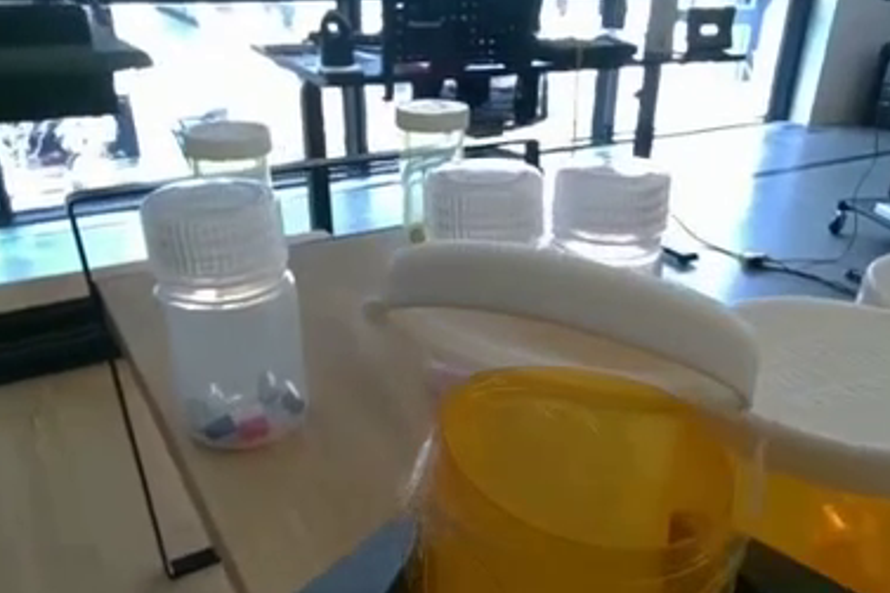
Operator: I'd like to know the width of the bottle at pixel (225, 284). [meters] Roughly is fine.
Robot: 0.03
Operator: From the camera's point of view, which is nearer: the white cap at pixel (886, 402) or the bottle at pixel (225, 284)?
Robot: white cap
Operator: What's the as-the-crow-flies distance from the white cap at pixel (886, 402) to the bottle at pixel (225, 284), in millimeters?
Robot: 140
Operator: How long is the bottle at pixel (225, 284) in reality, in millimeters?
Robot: 67
